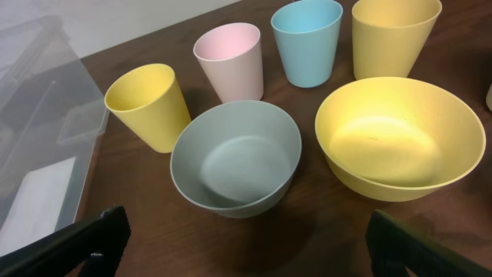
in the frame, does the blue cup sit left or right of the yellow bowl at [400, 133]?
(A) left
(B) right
A

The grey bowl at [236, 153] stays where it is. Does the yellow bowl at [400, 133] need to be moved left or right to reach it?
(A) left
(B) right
A

